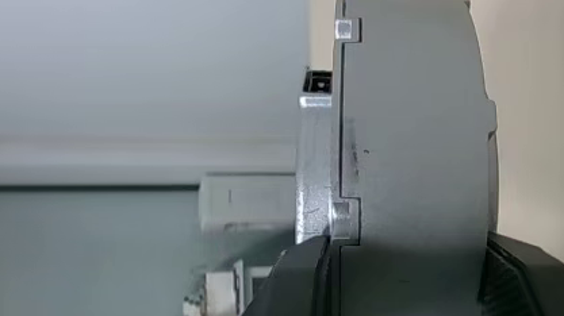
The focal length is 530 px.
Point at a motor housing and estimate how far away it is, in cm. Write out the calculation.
Pixel: (414, 177)
Edges: (298, 193), (497, 193)
Span in pixels = 497 - 298 = 199 px
True span ≈ 3.6 cm
Depth = focal length × true span / span in pixels = 530 × 3.6 / 199 = 9.6 cm
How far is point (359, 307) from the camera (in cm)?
9.4
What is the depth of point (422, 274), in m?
0.092
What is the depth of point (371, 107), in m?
0.095
